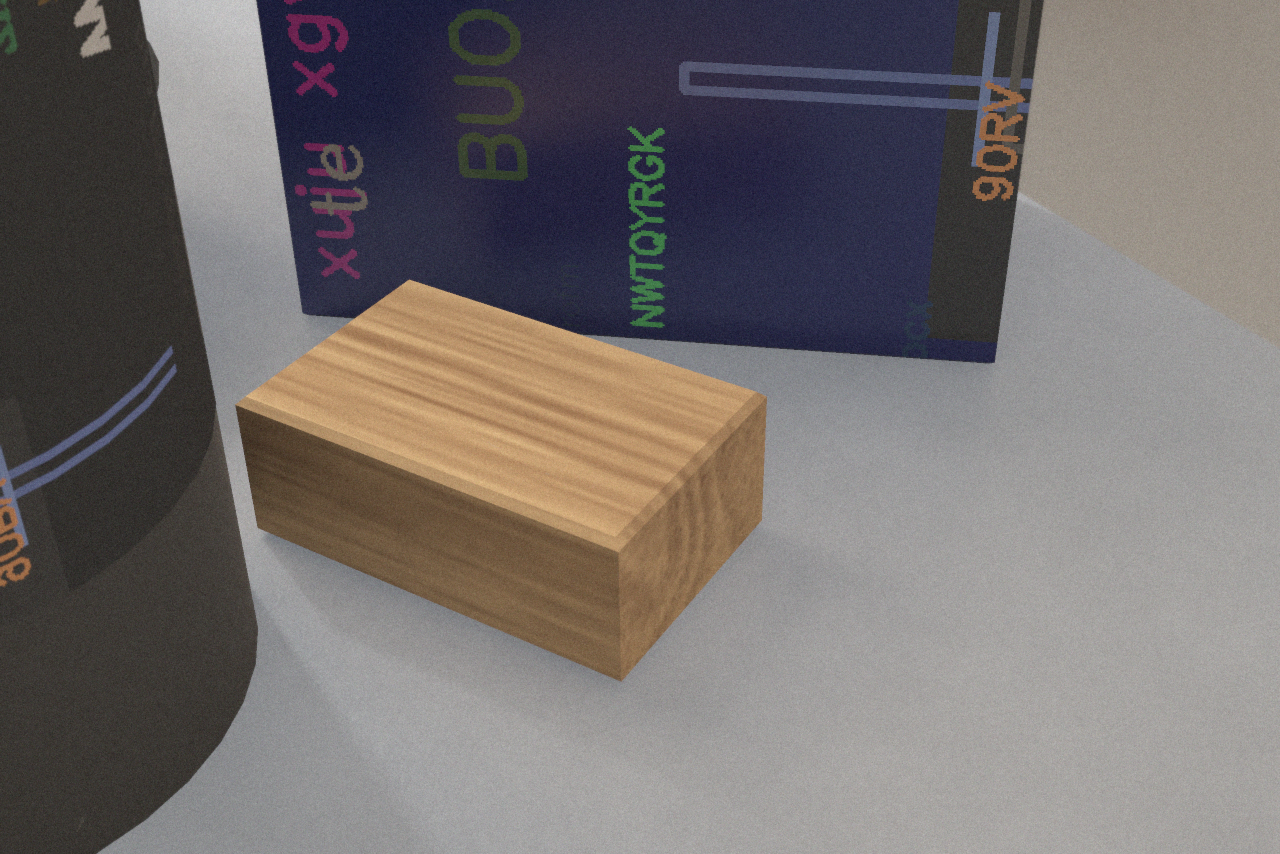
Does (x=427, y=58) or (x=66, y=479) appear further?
(x=427, y=58)

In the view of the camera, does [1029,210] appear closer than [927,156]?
No

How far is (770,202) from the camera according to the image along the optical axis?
28.8 centimetres

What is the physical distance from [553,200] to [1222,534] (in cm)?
12.5

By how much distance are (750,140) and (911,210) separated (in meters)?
0.030

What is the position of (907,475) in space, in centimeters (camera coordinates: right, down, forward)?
(4.4, 0.8, 27.4)

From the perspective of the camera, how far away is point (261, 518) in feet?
0.855

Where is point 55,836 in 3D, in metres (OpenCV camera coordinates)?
(-0.072, 0.050, 0.206)

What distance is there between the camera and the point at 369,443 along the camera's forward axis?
23.9cm

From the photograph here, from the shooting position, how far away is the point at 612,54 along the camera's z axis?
0.276m

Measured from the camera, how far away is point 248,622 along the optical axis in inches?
9.27

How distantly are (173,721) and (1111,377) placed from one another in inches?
6.77

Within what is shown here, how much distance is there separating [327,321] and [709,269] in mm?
74

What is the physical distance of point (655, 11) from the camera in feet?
0.889

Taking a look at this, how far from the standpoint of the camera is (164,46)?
423mm

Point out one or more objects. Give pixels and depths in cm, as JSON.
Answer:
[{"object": "block", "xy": [509, 471], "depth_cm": 23.3}]

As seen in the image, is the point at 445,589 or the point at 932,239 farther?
the point at 932,239

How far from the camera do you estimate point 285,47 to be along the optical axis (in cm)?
28.4
